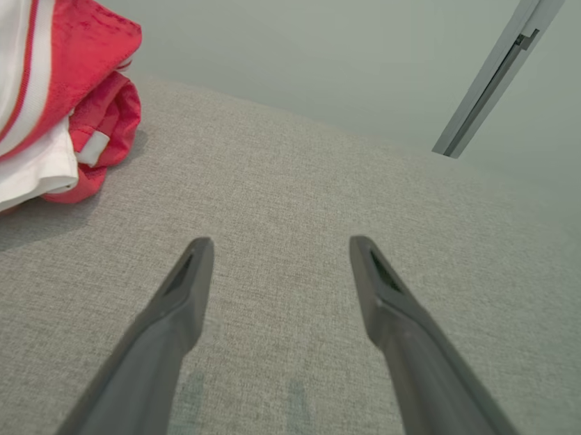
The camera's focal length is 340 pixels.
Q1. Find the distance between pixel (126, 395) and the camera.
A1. 6.1 cm

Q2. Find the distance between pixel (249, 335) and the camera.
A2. 17.3 cm

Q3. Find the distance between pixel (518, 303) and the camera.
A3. 23.4 cm

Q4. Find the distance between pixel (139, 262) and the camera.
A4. 18.8 cm

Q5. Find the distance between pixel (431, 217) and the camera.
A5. 28.4 cm

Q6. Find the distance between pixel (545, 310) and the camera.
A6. 23.6 cm

